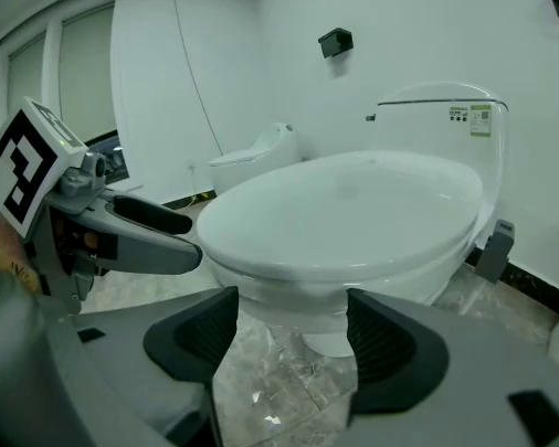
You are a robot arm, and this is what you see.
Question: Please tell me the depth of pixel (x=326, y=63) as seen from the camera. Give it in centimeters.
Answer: I'd say 76.1 centimeters.

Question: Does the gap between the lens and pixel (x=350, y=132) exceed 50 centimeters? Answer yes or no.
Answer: Yes.

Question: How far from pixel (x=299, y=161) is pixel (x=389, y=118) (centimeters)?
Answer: The distance is about 78.9 centimeters.

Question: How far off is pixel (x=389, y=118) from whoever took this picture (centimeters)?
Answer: Depth: 38.1 centimeters.

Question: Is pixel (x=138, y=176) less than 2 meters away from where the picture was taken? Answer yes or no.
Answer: Yes.

